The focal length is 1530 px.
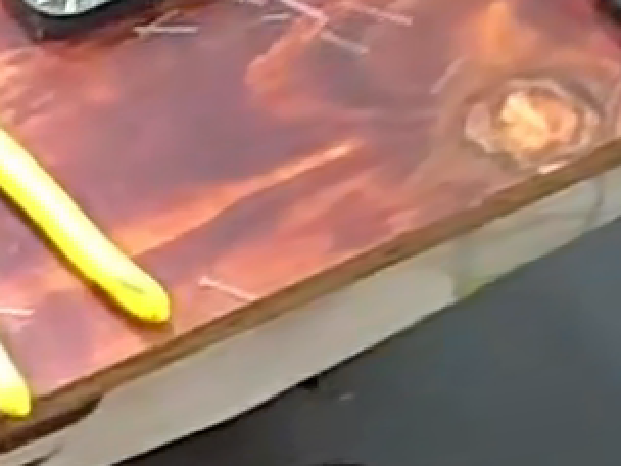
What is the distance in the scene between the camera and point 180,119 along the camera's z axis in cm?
45.9

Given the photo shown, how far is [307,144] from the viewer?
46.1cm

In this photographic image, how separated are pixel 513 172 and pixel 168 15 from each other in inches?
4.54

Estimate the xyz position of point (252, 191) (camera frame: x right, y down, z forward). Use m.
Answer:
(-0.017, -0.012, 0.449)

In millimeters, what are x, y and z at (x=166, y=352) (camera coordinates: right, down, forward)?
(-39, 32, 416)

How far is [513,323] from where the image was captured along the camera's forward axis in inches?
53.47

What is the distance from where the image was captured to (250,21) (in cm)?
48.4

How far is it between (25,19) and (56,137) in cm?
4.7

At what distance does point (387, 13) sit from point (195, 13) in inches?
2.37

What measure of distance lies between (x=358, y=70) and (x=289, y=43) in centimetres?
2.3

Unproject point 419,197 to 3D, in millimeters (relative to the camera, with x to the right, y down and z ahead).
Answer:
(31, -10, 454)

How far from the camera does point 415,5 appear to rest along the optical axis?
0.496 metres

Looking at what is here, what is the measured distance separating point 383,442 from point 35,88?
1.099 meters

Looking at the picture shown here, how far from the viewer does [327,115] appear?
47.0 cm

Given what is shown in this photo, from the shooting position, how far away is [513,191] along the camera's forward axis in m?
0.463

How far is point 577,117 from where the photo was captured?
0.476 metres

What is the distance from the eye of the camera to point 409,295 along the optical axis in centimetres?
52.0

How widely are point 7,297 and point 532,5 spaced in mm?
195
